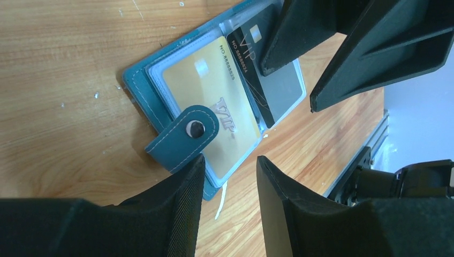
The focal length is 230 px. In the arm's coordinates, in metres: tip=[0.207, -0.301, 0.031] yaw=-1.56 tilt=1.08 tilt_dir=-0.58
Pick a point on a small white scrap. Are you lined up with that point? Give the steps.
Small white scrap: pixel (219, 209)
Where the gripper would land, going straight down: (214, 156)
Gap right in the image ≈ 0.018 m
Gap up in the image ≈ -0.045 m
Image right, in the arm's axes = (cos(yaw), sin(yaw)) = (cos(-1.56), sin(-1.56)) = (0.011, -1.000)
Image up, in the arm's axes = (-sin(yaw), cos(yaw)) = (1.000, 0.011)
Move = gap right × image right + gap up × image up = 0.018 × (0.011, -1.000) + (-0.045) × (1.000, 0.011) = (-0.045, -0.018) m
Goal = tip + move = (0.207, -0.301) + (-0.045, -0.018) = (0.162, -0.319) m
Length of the move = √((-0.045)² + (-0.018)²) = 0.048 m
Lined up (within 0.02 m)? 0.048 ≥ 0.02, so no
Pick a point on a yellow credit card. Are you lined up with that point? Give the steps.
Yellow credit card: pixel (202, 80)
Where the gripper would land, going straight down: (214, 156)
Gap right in the image ≈ -0.013 m
Gap up in the image ≈ 0.050 m
Image right, in the arm's axes = (cos(yaw), sin(yaw)) = (cos(-1.56), sin(-1.56)) = (0.011, -1.000)
Image up, in the arm's axes = (-sin(yaw), cos(yaw)) = (1.000, 0.011)
Move = gap right × image right + gap up × image up = -0.013 × (0.011, -1.000) + 0.050 × (1.000, 0.011) = (0.050, 0.014) m
Goal = tip + move = (0.207, -0.301) + (0.050, 0.014) = (0.257, -0.287) m
Length of the move = √(0.050² + 0.014²) = 0.052 m
Lined up (within 0.02 m)? 0.052 ≥ 0.02, so no
